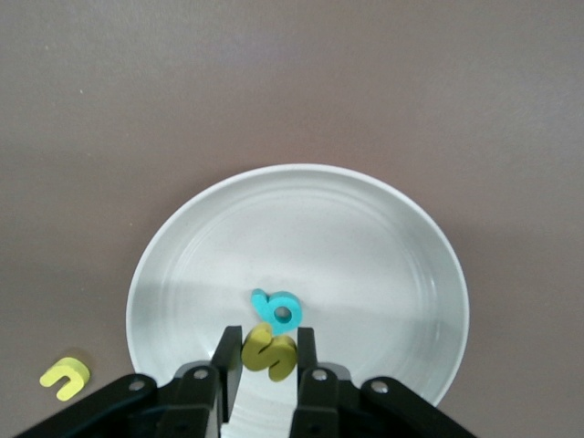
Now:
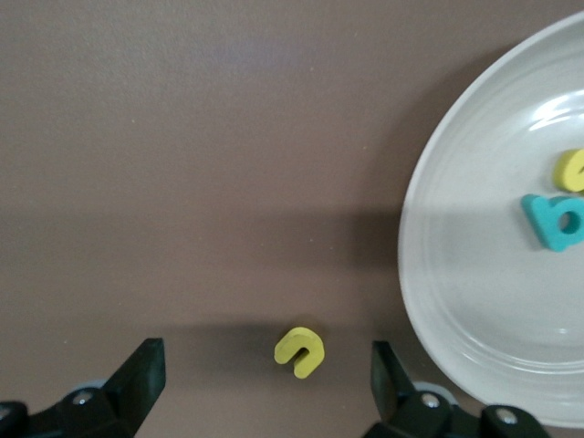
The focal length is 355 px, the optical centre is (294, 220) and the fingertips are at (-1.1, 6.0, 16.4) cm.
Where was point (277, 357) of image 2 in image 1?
[42, 381]
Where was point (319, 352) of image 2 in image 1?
[80, 380]
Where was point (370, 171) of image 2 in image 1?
[134, 243]
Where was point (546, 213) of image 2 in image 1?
[263, 306]
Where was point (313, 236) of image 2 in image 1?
[82, 288]
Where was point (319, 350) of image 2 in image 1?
[80, 379]
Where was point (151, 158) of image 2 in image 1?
out of view
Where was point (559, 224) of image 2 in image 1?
[275, 315]
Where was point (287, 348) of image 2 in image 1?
[52, 375]
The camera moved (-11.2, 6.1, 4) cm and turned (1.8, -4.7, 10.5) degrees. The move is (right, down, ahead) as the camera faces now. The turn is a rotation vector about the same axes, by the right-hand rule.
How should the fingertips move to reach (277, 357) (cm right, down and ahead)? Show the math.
Same point in image 1: (42, 381)
Lens distortion: small
Corrected for the turn = (42, 381) rotated by (-1.8, 4.7, -10.5) degrees = (112, 426)
Disparity in x = 112 - 277 = -165 px
Pixels from centre = 112 - 294 = -182 px
Depth = (focal length * move right - pixels from centre * move ahead) / disparity = (355 * (-11.2) - (-182) * 4) / (-165) = (-3976 - (-728)) / (-165) = -3248 / (-165) = 19.7 cm
Right of the camera = (x - centre x) * depth / focal length = (277 - 294) * 19.7 / 355 = -0.9 cm
Down from the camera = (y - centre y) * depth / focal length = (357 - 220) * 19.7 / 355 = 7.6 cm
Offset = (right, down, depth) - fingertips = (-0.9, 7.6, 19.7) - (-1.1, 6.0, 16.4) = (0.2, 1.6, 3.3) cm
Between the fingers? no
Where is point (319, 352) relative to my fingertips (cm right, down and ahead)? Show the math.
Same point in image 1: (80, 380)
Lens distortion: small
Corrected for the turn = (80, 380) rotated by (-1.8, 4.7, -10.5) degrees = (147, 420)
Disparity in x = 147 - 319 = -172 px
Pixels from centre = 147 - 294 = -147 px
Depth = (focal length * move right - pixels from centre * move ahead) / disparity = (355 * (-11.2) - (-147) * 4) / (-172) = (-3976 - (-588)) / (-172) = -3388 / (-172) = 19.7 cm
Right of the camera = (x - centre x) * depth / focal length = (319 - 294) * 19.7 / 355 = 1.4 cm
Down from the camera = (y - centre y) * depth / focal length = (352 - 220) * 19.7 / 355 = 7.3 cm
Offset = (right, down, depth) - fingertips = (1.4, 7.3, 19.7) - (-1.1, 6.0, 16.4) = (2.5, 1.3, 3.3) cm
Between the fingers? no
